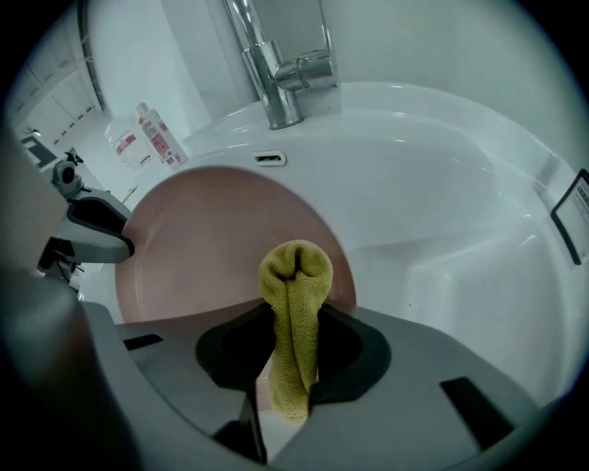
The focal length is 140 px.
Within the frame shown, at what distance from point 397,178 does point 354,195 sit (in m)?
0.043

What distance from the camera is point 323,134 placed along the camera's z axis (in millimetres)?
114

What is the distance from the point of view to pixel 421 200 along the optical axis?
0.098 metres

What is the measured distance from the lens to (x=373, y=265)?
0.502 feet

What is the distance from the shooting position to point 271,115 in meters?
0.148

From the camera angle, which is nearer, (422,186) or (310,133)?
(422,186)

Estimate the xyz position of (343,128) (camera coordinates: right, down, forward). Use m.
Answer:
(0.047, -0.103, 0.114)

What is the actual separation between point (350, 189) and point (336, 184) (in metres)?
0.015

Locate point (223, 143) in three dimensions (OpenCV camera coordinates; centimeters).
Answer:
(-12.9, -16.0, 20.6)

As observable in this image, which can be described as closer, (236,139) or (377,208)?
(377,208)

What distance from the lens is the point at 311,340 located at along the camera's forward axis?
0.073 m

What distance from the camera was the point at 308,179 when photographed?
14.8 cm

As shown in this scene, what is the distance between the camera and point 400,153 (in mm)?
88

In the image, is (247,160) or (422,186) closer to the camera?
(422,186)

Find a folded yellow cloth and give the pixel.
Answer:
[295,275]

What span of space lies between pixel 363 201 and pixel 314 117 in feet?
0.444

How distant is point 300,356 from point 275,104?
247 millimetres

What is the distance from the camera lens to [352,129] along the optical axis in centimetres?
10.9
